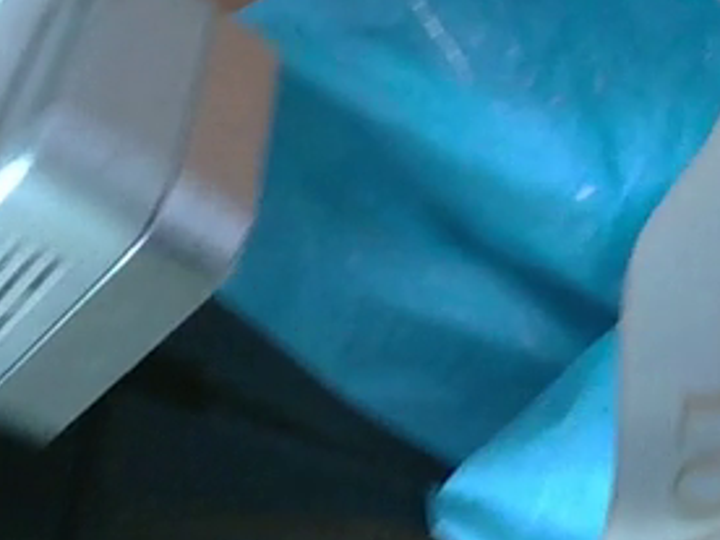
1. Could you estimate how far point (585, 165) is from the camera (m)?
0.188 meters
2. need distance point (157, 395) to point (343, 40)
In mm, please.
73 millimeters
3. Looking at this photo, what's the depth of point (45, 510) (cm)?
14.1 centimeters
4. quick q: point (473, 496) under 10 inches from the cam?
Yep
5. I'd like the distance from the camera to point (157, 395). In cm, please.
16.5 centimeters
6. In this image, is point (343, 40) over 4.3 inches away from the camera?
Yep
